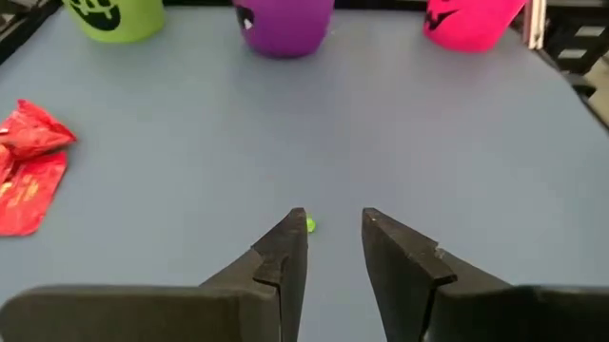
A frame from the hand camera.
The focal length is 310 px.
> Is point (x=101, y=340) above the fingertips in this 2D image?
no
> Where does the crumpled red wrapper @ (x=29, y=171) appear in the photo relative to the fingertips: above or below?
above
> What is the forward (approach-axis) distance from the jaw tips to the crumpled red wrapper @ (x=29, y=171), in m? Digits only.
0.158
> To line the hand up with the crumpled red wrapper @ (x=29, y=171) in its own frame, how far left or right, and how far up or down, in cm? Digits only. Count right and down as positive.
(-25.7, 3.5)
